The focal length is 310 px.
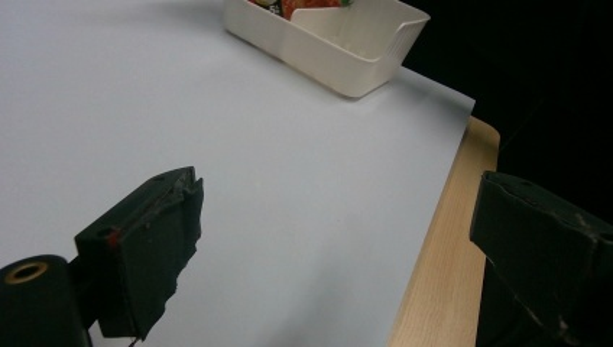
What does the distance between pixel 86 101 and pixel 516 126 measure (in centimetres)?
53.1

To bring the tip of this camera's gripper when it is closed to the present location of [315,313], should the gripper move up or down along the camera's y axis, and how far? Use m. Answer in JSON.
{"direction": "down", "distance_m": 0.067}

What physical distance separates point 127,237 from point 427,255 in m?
0.23

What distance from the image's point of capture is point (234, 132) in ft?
0.85

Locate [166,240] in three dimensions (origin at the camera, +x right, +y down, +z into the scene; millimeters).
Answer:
(-33, 16, 74)

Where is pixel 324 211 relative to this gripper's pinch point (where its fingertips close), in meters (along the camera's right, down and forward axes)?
(0.003, 0.021, 0.109)

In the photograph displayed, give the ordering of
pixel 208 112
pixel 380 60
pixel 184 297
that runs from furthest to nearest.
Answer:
pixel 380 60 → pixel 208 112 → pixel 184 297

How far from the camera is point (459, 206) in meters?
0.30

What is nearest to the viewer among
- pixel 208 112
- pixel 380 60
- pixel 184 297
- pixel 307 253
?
pixel 184 297

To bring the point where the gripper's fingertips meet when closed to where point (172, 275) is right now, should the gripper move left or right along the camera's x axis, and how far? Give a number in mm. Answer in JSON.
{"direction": "left", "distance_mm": 44}

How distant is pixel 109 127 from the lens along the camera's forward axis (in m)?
0.22

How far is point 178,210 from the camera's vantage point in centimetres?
8.0

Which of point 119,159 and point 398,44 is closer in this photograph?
point 119,159

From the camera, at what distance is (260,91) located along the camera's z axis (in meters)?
0.32

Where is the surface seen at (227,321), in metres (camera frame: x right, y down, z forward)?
(-0.037, 0.071, 0.149)

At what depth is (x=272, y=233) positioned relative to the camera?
195 millimetres

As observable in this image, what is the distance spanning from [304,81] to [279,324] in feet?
0.91

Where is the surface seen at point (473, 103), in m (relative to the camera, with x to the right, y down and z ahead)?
(0.251, -0.104, 0.465)

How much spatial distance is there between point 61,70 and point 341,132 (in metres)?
0.25

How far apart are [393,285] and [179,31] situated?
0.37 meters

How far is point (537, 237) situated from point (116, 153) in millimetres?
226

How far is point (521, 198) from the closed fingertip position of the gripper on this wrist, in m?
0.06

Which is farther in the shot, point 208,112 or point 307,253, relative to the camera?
point 208,112

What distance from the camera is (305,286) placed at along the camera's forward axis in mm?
174

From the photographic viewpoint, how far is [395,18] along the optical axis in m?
0.40

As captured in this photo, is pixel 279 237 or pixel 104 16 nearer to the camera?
pixel 279 237

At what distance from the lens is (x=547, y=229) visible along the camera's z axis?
0.217ft
